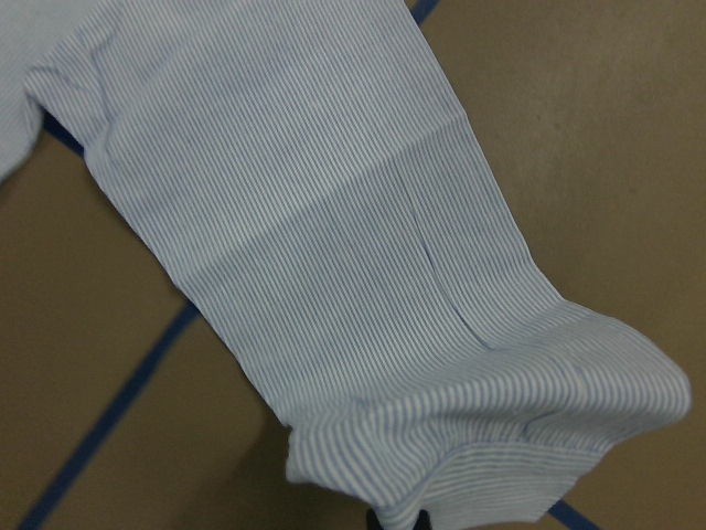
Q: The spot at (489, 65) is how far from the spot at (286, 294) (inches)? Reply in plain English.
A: Somewhere around 6.7 inches.
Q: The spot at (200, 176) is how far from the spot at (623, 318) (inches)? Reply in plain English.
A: Somewhere around 9.6 inches.
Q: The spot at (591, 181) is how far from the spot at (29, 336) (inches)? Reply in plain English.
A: Somewhere around 12.4 inches.
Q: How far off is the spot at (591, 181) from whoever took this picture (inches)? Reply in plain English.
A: It's about 11.2 inches away.
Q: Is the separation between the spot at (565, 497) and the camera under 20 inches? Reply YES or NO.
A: YES
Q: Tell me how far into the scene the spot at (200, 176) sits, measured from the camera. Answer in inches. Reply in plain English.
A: Roughly 10.9 inches.
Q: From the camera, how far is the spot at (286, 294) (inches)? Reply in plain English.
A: Roughly 10.7 inches from the viewpoint.
